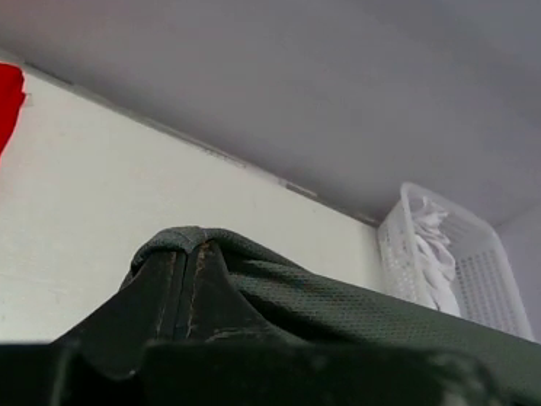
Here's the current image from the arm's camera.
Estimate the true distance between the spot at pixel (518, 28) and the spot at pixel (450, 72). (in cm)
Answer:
10.2 cm
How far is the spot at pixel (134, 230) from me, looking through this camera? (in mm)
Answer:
748 mm
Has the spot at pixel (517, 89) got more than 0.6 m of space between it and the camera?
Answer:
Yes
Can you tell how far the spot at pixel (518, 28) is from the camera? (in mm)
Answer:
779 mm
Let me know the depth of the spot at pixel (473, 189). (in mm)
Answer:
1059 mm
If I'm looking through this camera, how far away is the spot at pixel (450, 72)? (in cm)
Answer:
83.6 cm
